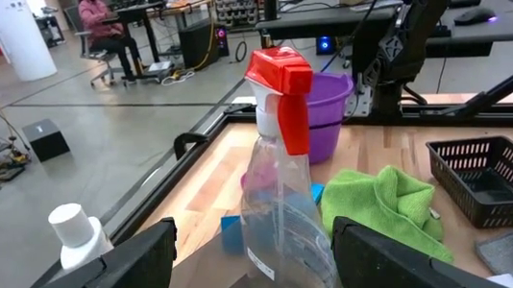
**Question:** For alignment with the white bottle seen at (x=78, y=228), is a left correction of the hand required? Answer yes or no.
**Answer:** yes

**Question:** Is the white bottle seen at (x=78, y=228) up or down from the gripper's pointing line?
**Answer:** down

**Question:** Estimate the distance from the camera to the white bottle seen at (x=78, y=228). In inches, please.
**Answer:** 10.1

